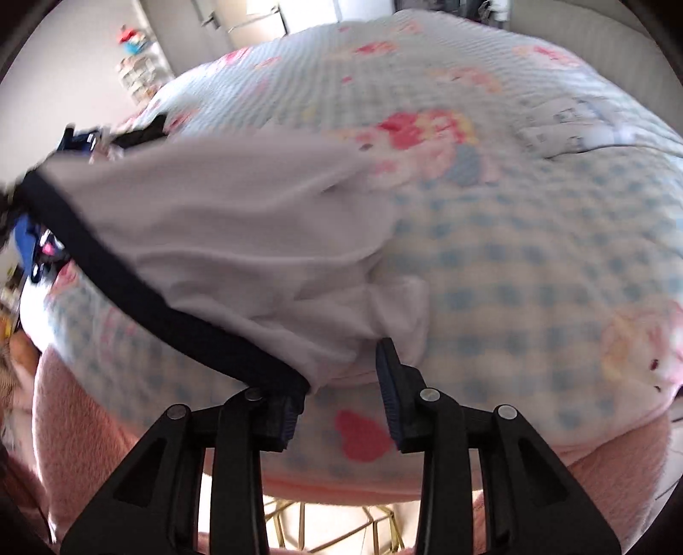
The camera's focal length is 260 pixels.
[request] which one closer to camera, the surface at 483,419 or the surface at 395,319?
[A] the surface at 483,419 [B] the surface at 395,319
[reply] [A] the surface at 483,419
[request] Depth of the surface at 489,314 from the viewer?
[A] 16 cm [B] 10 cm
[reply] [A] 16 cm
[request] Please determine how far apart the surface at 310,314 and the surface at 368,386 are.
[A] 7 cm [B] 13 cm
[reply] [A] 7 cm
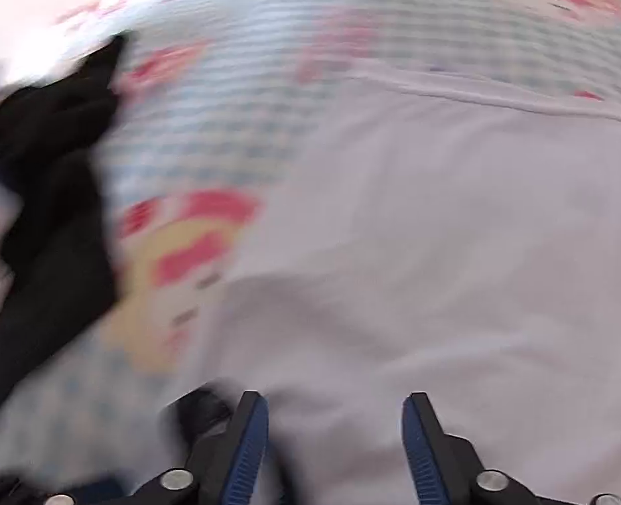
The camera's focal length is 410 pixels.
[request] which one closer to camera, the surface at 322,440 or the surface at 538,19?
[A] the surface at 322,440 [B] the surface at 538,19
[reply] [A] the surface at 322,440
[request] Depth of the surface at 592,212 from the viewer?
[A] 31 cm [B] 19 cm
[reply] [B] 19 cm
[request] Please determine how far apart the surface at 592,212 and the surface at 558,446 are.
[A] 8 cm [B] 14 cm
[reply] [B] 14 cm
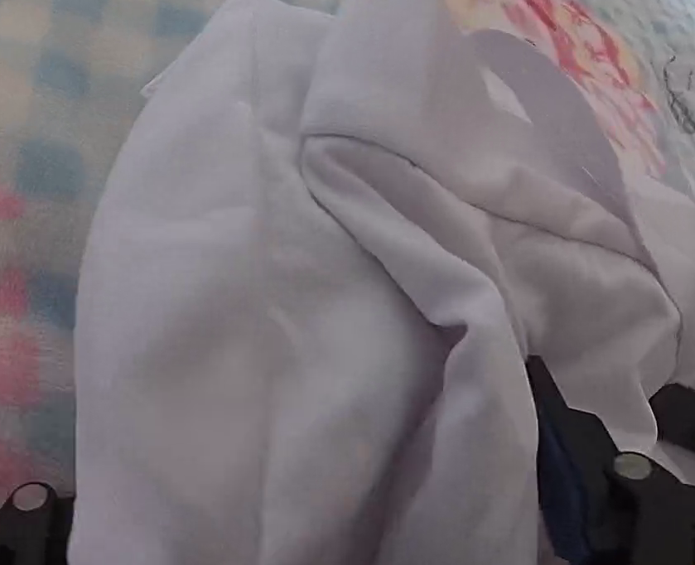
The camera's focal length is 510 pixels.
[request] which one closer to camera, the surface at 265,214 or the surface at 90,487?
[A] the surface at 90,487 [B] the surface at 265,214
[reply] [A] the surface at 90,487
[request] Depth of the surface at 534,34 from the viewer?
[A] 25 cm [B] 52 cm
[reply] [A] 25 cm
[request] Please determine how far apart the surface at 633,426 and the surface at 456,121 are.
[A] 10 cm [B] 6 cm
[reply] [A] 10 cm
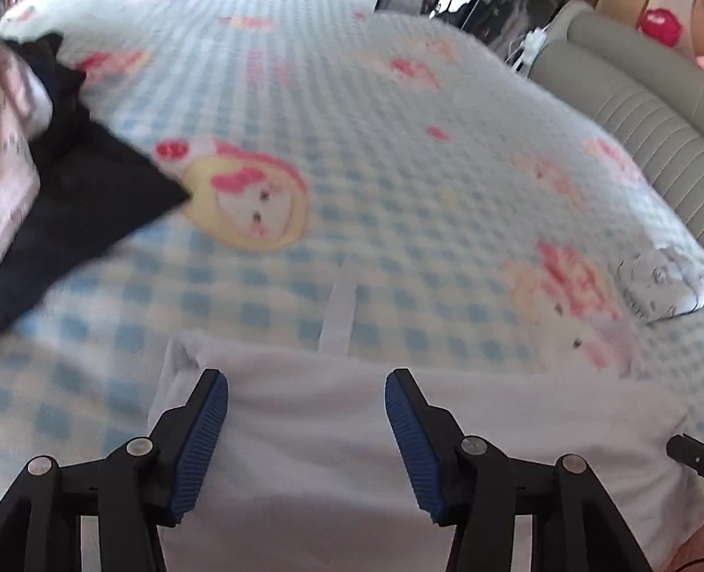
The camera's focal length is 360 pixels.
[request] which one closer to camera, the surface at 46,37 or the surface at 116,325?
[A] the surface at 116,325 [B] the surface at 46,37
[reply] [A] the surface at 116,325
[request] Depth of the surface at 505,472 from the viewer?
[A] 7 cm [B] 29 cm [C] 14 cm [D] 3 cm
[reply] [A] 7 cm
[request] Please determine how far apart the surface at 282,176 and the surface at 482,354 are.
[A] 11 cm [B] 37 cm [C] 20 cm
[reply] [C] 20 cm
